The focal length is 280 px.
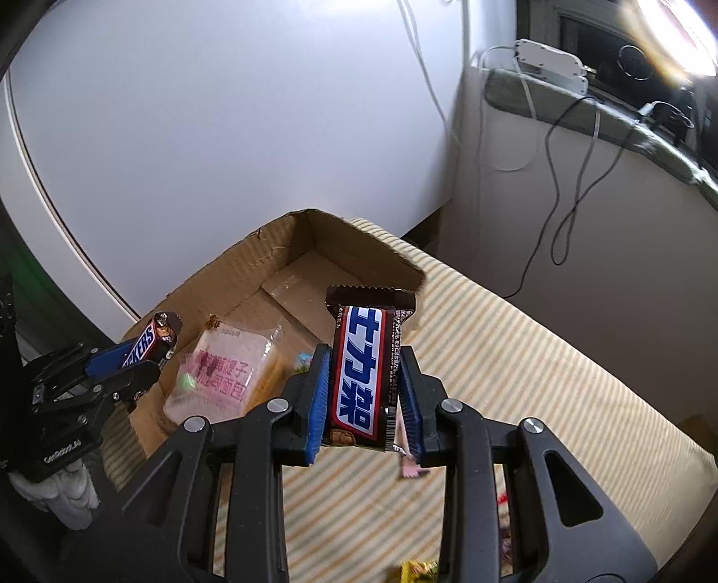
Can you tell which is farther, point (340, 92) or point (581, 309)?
point (581, 309)

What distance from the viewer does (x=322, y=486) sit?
16.3 cm

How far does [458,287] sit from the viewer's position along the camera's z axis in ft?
0.895

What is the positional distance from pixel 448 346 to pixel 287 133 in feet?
0.872

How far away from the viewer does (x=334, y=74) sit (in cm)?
24.3

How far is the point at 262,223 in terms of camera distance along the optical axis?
29.5cm

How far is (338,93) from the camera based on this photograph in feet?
0.867

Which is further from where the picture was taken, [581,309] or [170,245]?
[581,309]

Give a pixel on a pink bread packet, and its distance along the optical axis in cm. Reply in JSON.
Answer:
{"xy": [216, 368], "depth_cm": 18.9}

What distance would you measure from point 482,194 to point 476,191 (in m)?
0.014

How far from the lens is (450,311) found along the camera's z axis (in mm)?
255

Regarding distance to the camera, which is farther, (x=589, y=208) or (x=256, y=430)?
(x=589, y=208)

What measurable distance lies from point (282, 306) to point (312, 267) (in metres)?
0.058

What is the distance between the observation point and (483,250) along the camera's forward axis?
1.982ft

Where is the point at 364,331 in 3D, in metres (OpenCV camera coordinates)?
(0.002, 0.020, 0.110)

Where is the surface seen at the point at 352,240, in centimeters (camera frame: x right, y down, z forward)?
(-0.8, -4.0, 26.5)

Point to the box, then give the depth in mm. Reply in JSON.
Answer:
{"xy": [251, 274], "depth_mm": 278}

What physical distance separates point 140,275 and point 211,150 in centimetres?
13.9

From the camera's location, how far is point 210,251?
0.261 meters

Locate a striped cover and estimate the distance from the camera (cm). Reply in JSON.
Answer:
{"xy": [516, 381], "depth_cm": 20.0}
